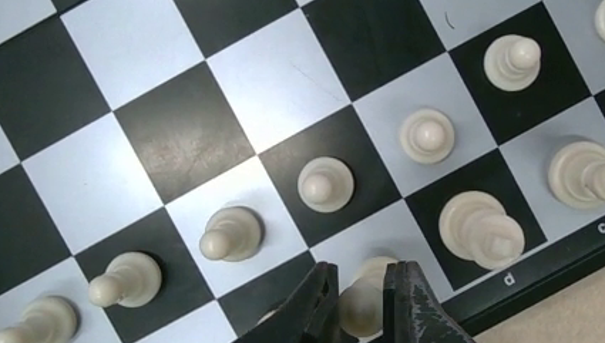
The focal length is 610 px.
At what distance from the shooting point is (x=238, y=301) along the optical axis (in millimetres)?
186

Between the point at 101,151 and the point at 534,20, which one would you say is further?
the point at 101,151

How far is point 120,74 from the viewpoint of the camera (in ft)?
0.621

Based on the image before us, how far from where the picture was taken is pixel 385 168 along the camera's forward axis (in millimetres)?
177

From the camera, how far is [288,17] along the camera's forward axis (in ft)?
0.592

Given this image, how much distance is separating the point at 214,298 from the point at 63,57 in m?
0.083

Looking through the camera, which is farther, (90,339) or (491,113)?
(90,339)

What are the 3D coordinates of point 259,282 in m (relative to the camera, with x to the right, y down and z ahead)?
(-0.012, 0.033, 0.185)

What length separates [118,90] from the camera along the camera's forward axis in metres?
0.189

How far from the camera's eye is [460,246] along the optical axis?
0.551 feet

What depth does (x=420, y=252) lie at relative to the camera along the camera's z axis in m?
0.177

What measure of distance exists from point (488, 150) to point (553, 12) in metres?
0.044

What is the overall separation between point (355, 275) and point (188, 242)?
0.164ft

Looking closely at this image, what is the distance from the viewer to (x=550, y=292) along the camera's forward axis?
0.172 m

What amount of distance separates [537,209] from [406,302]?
0.078m

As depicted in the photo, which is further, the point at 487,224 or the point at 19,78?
the point at 19,78

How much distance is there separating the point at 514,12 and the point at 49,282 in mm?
159

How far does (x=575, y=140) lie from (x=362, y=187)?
2.52 inches

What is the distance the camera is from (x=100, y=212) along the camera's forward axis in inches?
7.55

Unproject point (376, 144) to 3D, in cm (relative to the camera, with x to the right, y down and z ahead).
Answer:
(2.2, -0.8, 17.7)

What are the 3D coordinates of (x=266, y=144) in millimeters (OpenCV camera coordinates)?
(-9, -8, 183)
